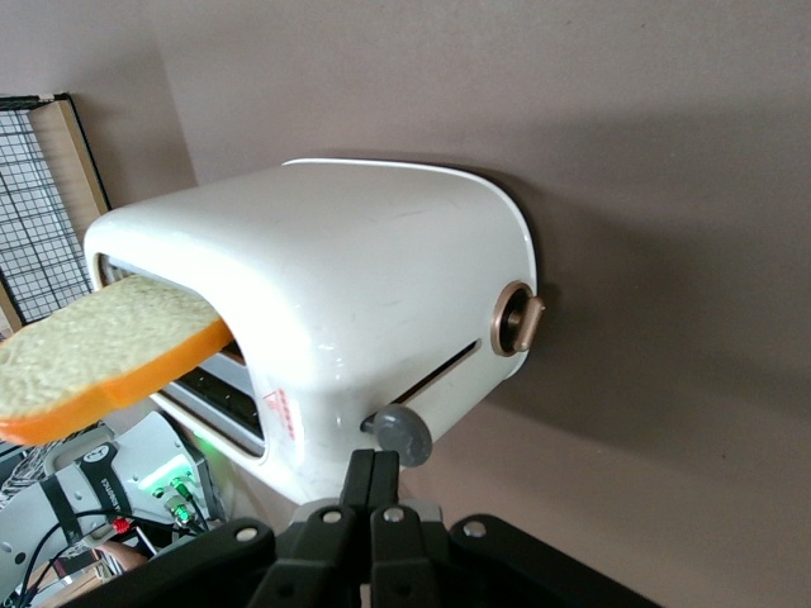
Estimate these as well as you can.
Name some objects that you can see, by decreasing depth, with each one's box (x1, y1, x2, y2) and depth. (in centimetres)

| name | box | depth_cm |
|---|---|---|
| black wire mesh panel | [0, 109, 91, 324] | 73.1 |
| bread slice | [0, 276, 232, 445] | 21.6 |
| white toaster | [85, 160, 542, 503] | 18.1 |

